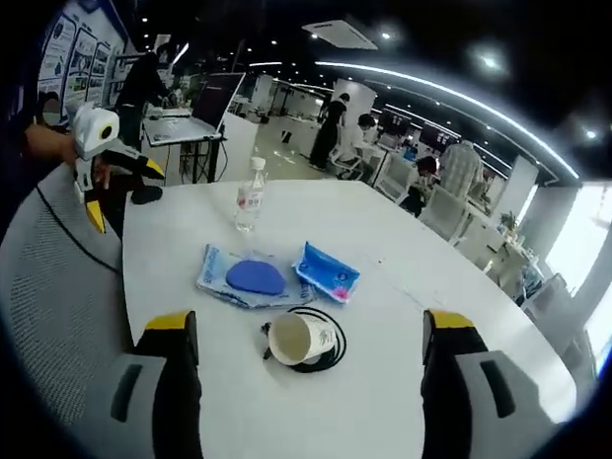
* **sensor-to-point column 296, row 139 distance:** 4.79 meters
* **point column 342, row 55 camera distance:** 3.62 meters
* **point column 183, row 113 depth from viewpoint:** 1.22 meters
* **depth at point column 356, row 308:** 0.40 meters
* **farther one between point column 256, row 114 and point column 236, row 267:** point column 256, row 114
